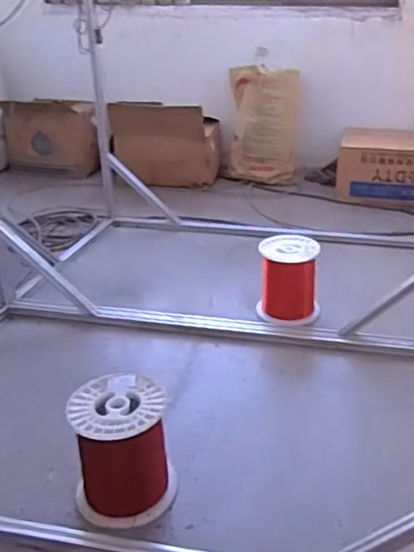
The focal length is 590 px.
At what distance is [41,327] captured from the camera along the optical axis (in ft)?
6.656

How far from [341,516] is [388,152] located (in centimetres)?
174.7

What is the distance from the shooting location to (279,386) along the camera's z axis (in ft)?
5.759

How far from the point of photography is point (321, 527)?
1469mm

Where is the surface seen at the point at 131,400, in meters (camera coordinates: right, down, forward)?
(-0.146, 0.250, 1.240)

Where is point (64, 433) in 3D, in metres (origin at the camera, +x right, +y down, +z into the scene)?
(-0.334, 0.377, 1.501)

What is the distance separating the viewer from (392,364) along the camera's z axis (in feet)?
5.349

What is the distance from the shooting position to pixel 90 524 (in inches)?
49.11

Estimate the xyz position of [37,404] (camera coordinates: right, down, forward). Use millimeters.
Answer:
(-433, 332, 1631)

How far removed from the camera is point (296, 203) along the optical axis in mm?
2861

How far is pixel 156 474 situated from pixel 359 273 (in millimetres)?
1119

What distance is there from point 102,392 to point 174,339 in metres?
0.653

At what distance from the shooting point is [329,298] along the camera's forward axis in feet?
6.466

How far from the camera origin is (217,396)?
165.7 cm

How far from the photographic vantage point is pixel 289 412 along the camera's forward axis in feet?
5.650
